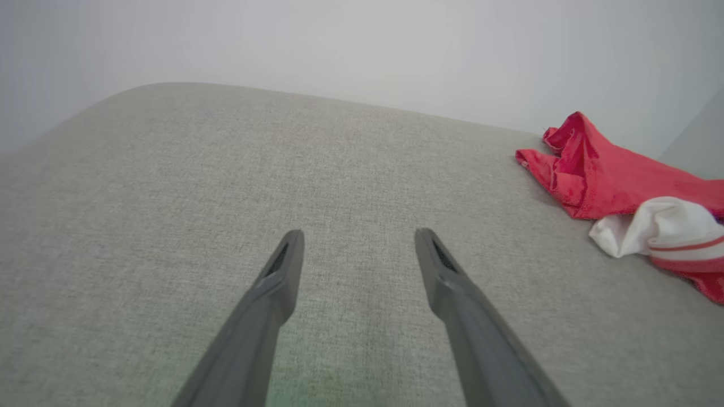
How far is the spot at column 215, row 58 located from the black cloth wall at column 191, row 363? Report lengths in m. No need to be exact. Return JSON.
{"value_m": null}
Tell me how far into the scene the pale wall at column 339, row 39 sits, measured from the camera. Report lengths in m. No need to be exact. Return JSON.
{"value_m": 0.47}
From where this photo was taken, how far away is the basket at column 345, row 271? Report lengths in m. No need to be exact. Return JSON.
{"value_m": null}
